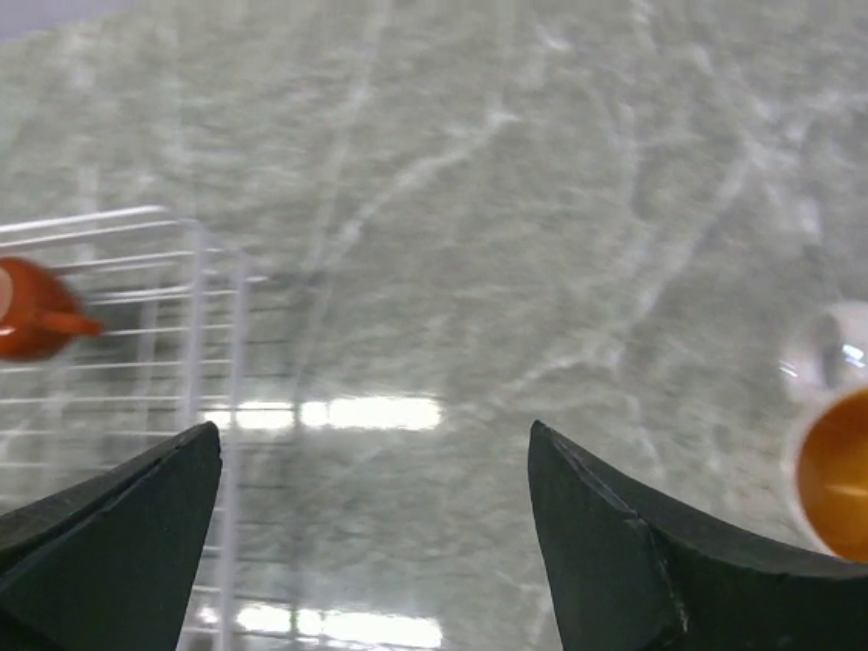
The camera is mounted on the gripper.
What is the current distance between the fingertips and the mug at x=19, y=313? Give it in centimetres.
About 39.4 centimeters.

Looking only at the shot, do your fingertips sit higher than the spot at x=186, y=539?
Yes.

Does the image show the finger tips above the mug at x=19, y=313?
No.

